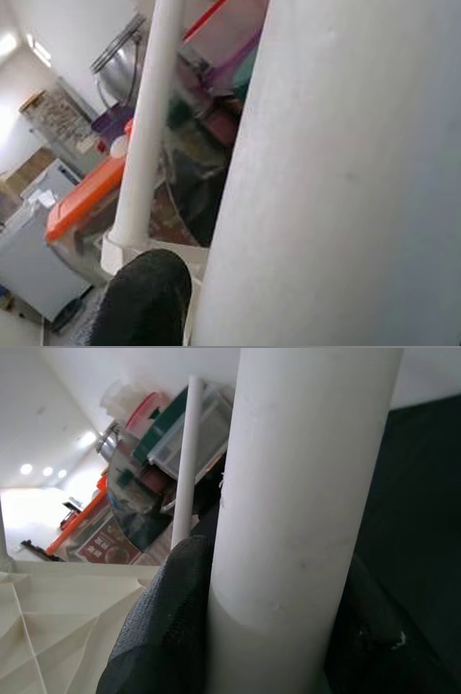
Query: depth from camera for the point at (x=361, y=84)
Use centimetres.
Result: 5.9 centimetres
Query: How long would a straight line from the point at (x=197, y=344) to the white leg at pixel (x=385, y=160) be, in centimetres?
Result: 3.5 centimetres
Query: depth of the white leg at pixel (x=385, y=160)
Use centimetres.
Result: 5.7 centimetres
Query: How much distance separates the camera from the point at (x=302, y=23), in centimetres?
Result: 6.3 centimetres
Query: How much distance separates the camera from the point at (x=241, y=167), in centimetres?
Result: 6.7 centimetres
